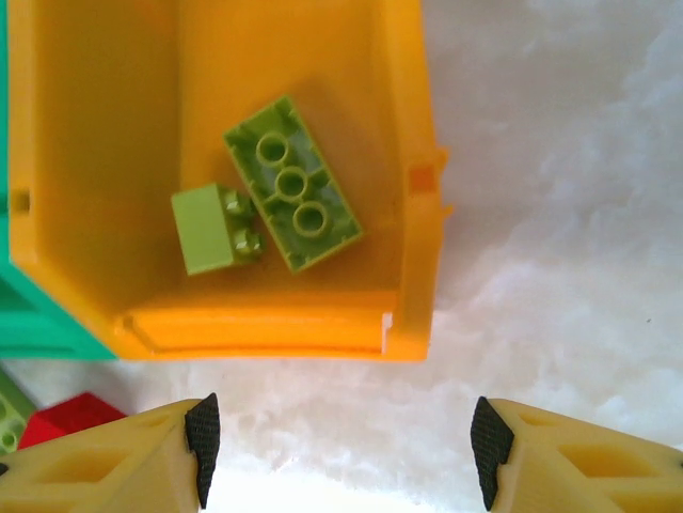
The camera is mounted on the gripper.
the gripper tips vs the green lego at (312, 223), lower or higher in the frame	Lower
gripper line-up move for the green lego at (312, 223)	Left by 0.012 metres / up by 0.013 metres
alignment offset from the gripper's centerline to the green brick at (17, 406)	Left by 0.160 metres / down by 0.082 metres
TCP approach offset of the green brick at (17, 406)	0.086 metres
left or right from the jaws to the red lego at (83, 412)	Left
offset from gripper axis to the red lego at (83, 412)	Left by 0.120 metres / down by 0.074 metres
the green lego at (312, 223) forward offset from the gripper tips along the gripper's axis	0.088 metres
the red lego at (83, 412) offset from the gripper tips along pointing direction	0.074 metres
